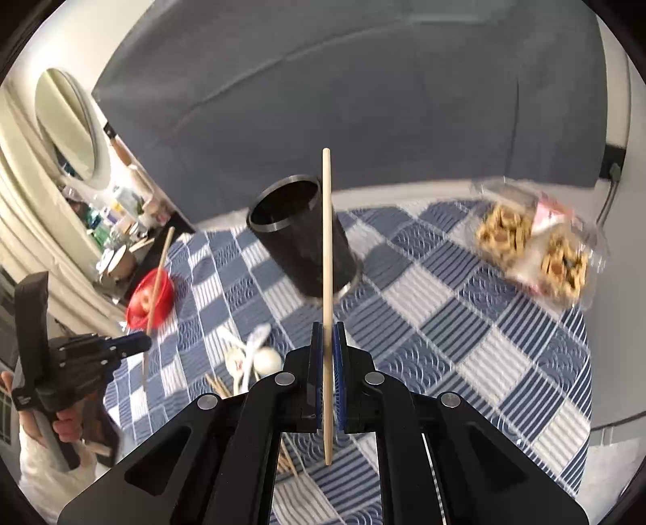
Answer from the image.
Query: does the camera sit more than 50 centimetres from the spot at (398,88)
True or false?
Result: False.
Query: What's the depth to the spot at (182,270), in cm?
Result: 60.1 centimetres.
Query: Which of the spot at (328,268) and the spot at (521,363) is the camera farther from?
Result: The spot at (521,363).
Query: Estimate the distance between the camera and the spot at (289,128). (in cm)
Result: 42.0 centimetres.
Query: Judge whether the spot at (168,191) lies more than 40 centimetres away from the camera. True or false?
Result: True.
Query: the depth at the spot at (227,412), in cm?
Result: 6.6 centimetres.
